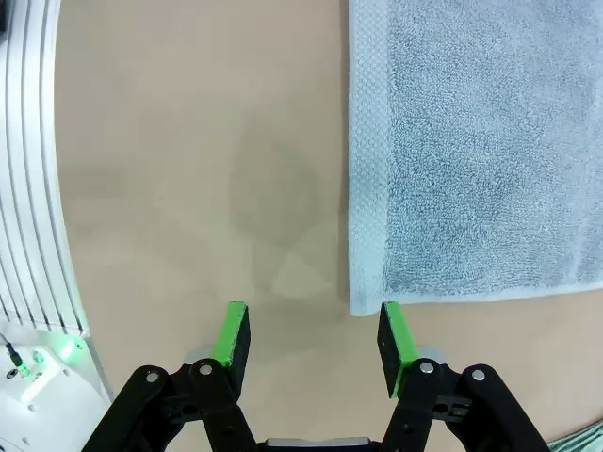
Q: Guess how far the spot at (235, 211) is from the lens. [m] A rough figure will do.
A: 0.16 meters
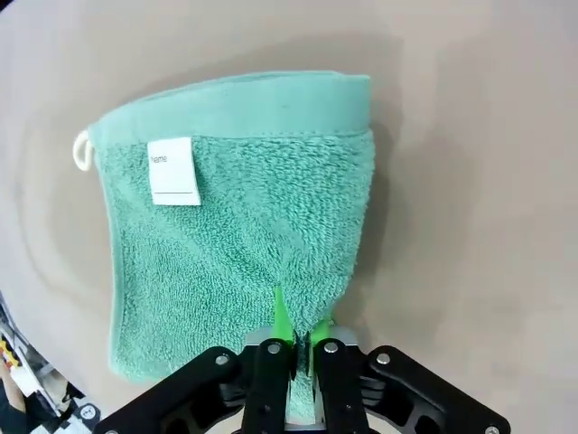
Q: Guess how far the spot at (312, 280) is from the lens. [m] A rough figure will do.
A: 0.12 meters
